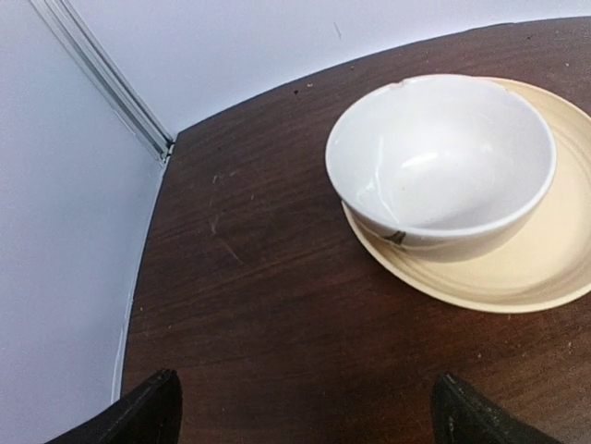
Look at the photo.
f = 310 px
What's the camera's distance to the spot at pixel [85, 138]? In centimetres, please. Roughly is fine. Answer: About 30 centimetres
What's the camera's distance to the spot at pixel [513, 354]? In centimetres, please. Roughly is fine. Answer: About 13 centimetres
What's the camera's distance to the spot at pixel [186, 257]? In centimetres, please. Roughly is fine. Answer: About 25 centimetres
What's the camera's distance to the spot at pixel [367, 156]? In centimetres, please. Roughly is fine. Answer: About 17 centimetres
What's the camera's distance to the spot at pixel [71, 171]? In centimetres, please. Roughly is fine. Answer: About 27 centimetres
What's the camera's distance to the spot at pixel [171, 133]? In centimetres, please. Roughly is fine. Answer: About 45 centimetres
